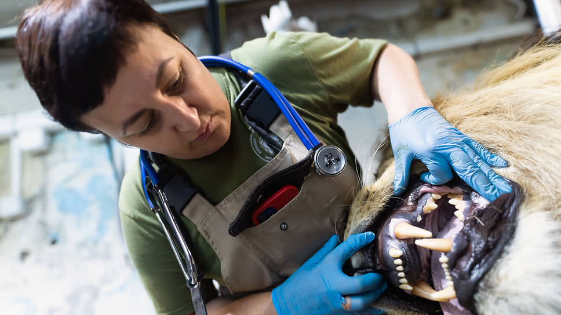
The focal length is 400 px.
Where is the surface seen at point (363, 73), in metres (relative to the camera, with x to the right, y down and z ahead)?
(0.21, -0.22, 1.02)

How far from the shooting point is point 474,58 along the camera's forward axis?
2.16 meters

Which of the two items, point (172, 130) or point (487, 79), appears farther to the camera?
point (487, 79)

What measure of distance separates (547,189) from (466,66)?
1.76 meters

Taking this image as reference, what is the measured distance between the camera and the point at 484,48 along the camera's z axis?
2.19 metres

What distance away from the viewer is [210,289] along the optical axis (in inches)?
43.6

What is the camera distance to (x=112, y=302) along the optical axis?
1.75m

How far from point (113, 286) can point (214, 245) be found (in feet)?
3.69

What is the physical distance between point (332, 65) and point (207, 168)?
0.40 metres

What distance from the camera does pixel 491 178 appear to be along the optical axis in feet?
2.19

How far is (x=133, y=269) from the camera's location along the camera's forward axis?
1.82 meters

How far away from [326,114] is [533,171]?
1.65ft

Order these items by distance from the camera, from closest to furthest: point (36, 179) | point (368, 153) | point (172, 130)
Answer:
point (172, 130) < point (368, 153) < point (36, 179)

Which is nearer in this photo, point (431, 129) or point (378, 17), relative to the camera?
point (431, 129)

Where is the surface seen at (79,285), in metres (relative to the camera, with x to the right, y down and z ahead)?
(-0.91, 0.58, 1.78)

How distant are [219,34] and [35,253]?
1464 millimetres

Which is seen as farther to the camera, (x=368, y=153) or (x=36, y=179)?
(x=36, y=179)

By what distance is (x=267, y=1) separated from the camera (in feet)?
8.13

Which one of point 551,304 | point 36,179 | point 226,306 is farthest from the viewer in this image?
point 36,179

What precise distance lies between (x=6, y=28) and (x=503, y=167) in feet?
8.62

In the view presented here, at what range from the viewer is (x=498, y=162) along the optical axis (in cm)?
70

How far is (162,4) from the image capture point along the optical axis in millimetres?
2383

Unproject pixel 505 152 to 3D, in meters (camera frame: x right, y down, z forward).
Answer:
(0.41, -0.01, 0.72)
